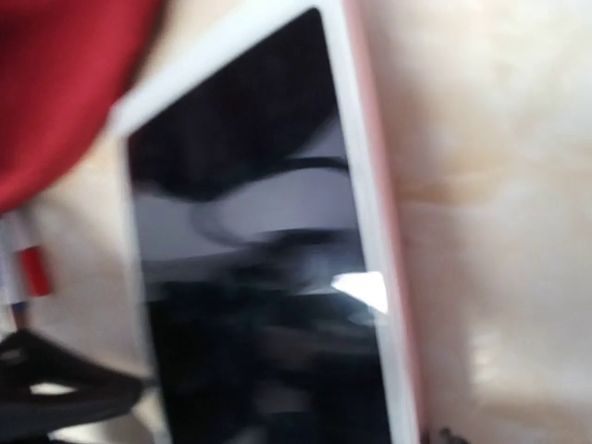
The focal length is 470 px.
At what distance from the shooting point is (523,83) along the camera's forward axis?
84 mm

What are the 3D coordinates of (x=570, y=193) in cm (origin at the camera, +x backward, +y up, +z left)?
(-7.9, 0.5, -5.1)

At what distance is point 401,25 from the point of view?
3.96 inches

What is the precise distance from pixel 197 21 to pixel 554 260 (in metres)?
0.13

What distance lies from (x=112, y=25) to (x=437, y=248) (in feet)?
0.43

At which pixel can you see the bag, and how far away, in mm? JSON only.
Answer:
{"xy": [64, 82], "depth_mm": 172}

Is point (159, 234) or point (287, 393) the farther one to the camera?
point (159, 234)

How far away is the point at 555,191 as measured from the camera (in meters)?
0.08

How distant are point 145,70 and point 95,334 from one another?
134 millimetres

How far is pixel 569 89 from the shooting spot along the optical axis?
0.08m

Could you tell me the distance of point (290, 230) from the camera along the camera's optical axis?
0.364 ft

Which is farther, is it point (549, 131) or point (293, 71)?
point (293, 71)

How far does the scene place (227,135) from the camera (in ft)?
0.40

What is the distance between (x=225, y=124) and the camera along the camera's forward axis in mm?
123

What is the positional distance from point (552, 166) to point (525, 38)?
2.5 centimetres

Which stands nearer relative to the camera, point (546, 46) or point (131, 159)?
point (546, 46)

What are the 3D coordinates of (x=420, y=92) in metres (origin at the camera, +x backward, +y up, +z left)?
(-0.099, 0.028, -0.028)

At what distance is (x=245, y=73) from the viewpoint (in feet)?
0.38

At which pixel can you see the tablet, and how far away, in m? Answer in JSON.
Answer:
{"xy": [259, 259], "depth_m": 0.120}
